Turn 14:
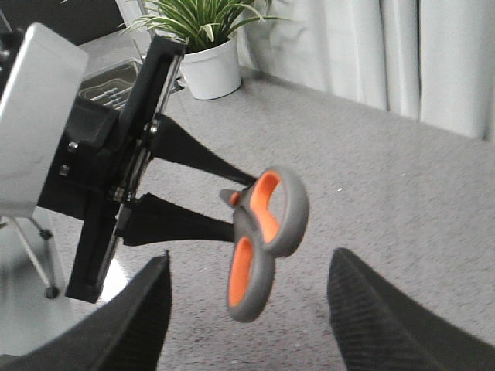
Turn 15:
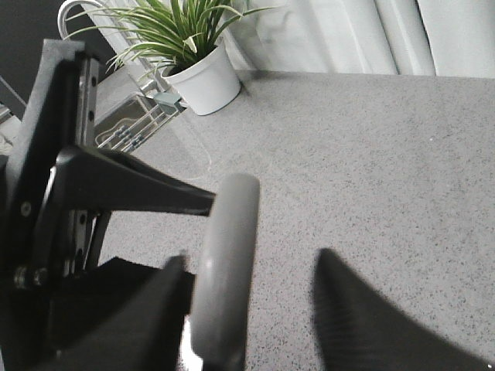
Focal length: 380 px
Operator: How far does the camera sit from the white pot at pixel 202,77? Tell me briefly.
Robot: 0.935 m from the camera.
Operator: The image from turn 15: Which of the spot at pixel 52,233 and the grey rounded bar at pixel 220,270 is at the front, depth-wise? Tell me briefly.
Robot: The grey rounded bar at pixel 220,270 is closer.
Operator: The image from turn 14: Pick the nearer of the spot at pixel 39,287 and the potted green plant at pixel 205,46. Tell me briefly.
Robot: The potted green plant at pixel 205,46, by the look of it.
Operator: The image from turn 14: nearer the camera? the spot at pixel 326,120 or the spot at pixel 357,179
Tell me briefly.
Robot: The spot at pixel 357,179 is closer to the camera.
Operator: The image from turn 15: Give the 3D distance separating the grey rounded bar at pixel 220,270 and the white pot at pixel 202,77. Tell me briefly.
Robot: It comes to 0.904 m.
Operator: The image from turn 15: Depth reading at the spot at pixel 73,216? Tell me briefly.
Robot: Approximately 0.166 m.
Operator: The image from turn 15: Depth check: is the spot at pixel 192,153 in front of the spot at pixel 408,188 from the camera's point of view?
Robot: no
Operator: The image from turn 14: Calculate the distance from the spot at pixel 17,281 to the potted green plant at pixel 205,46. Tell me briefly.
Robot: roughly 1.236 m
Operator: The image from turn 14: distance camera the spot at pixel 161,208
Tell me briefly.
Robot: Somewhere near 0.223 m.
